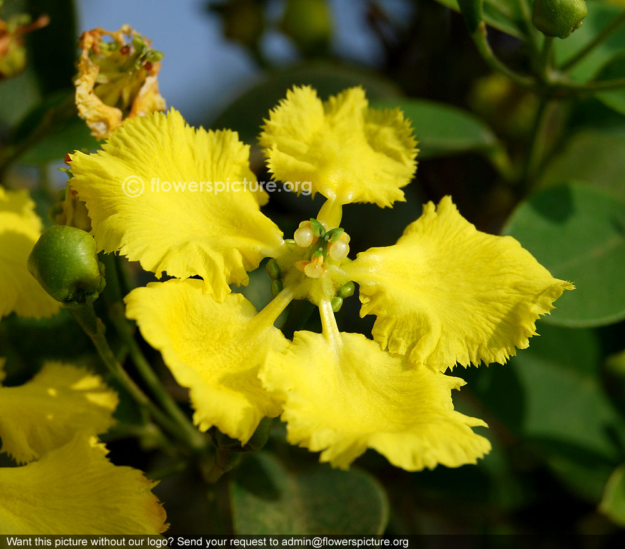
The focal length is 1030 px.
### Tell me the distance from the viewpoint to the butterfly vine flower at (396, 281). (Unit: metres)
0.067 m

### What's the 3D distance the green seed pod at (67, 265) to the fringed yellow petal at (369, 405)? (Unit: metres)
0.020 m

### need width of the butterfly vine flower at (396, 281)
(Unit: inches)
1.2 in

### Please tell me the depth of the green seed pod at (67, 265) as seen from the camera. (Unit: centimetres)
5.9 cm

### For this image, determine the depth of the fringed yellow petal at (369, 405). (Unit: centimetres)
6.2 cm

